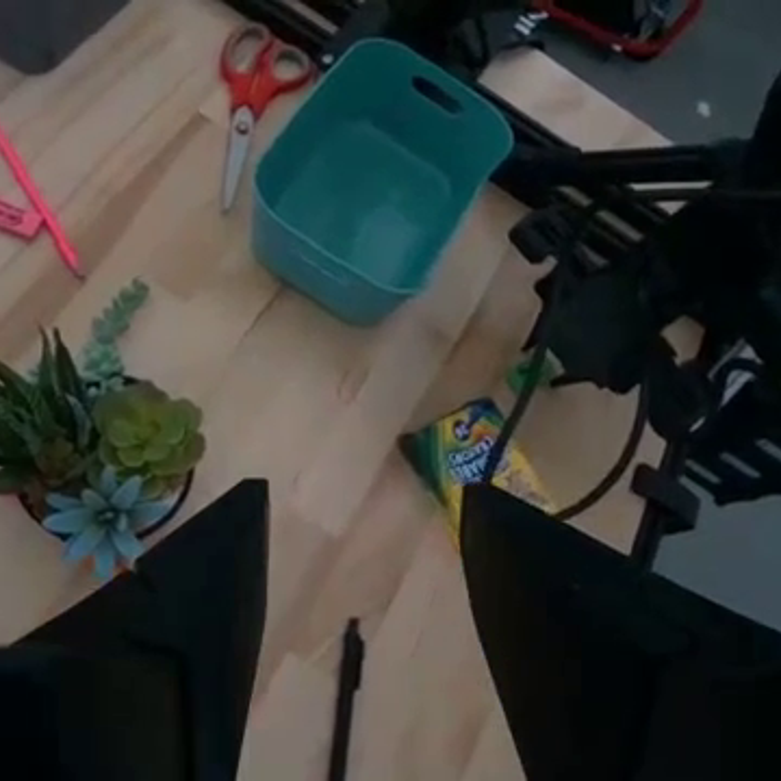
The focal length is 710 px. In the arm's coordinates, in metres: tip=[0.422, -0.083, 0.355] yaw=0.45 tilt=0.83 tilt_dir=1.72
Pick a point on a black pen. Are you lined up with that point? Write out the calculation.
Black pen: at (354, 649)
Going straight down, the gripper lands at: (144, 666)
Error right in the image ≈ 0.132 m
Error up in the image ≈ 0.012 m
Image right, in the arm's axes = (cos(yaw), sin(yaw)) = (cos(0.45), sin(0.45)) = (0.900, 0.435)
Image up, in the arm's axes = (-sin(yaw), cos(yaw)) = (-0.435, 0.900)
Move = error right × image right + error up × image up = 0.132 × (0.900, 0.435) + 0.012 × (-0.435, 0.900) = (0.114, 0.068) m
Goal = tip + move = (0.422, -0.083) + (0.114, 0.068) = (0.536, -0.015) m
Distance to move = √(0.114² + 0.068²) = 0.133 m
Lined up (within 0.02 m)? 0.133 ≥ 0.02, so no
